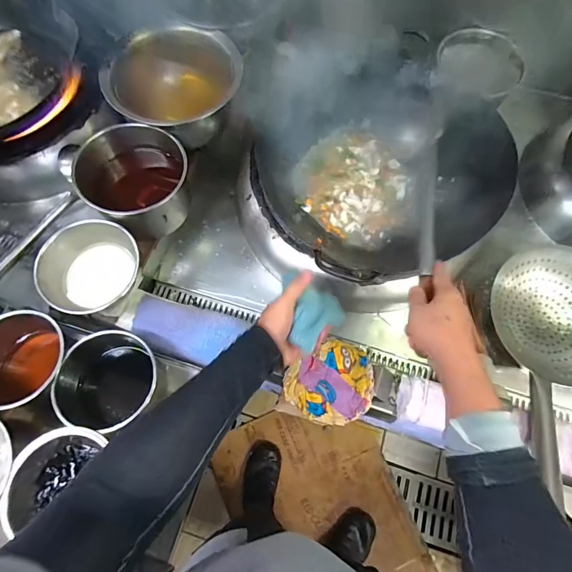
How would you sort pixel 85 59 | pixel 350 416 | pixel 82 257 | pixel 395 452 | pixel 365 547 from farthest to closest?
1. pixel 395 452
2. pixel 365 547
3. pixel 85 59
4. pixel 82 257
5. pixel 350 416

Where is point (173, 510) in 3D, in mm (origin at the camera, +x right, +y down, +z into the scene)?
(-111, 222, 365)

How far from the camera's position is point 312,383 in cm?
62.0

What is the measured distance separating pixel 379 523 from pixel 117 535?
1.189 meters

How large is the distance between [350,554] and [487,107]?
4.225 feet

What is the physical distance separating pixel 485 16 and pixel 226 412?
125.0cm

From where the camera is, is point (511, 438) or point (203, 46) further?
point (203, 46)

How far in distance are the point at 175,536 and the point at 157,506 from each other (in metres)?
0.899

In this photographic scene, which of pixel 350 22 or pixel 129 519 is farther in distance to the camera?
pixel 350 22

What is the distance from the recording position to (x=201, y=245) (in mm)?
815

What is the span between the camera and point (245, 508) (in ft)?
3.886

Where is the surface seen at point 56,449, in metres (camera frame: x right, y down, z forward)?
(-0.356, 0.254, 0.573)

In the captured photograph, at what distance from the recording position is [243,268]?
2.617 feet

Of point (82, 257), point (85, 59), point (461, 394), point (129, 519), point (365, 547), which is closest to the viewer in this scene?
point (129, 519)

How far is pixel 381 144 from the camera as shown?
0.747 metres

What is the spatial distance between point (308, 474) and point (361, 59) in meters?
1.241

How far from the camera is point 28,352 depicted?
687 millimetres

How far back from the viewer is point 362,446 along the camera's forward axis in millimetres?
1327

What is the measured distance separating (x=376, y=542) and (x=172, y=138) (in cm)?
133.2

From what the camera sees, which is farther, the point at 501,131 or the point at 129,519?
the point at 501,131

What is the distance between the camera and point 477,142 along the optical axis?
0.671 m

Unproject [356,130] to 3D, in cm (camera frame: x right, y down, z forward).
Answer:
(14.3, -31.4, 75.0)

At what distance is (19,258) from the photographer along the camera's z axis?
2.340 feet
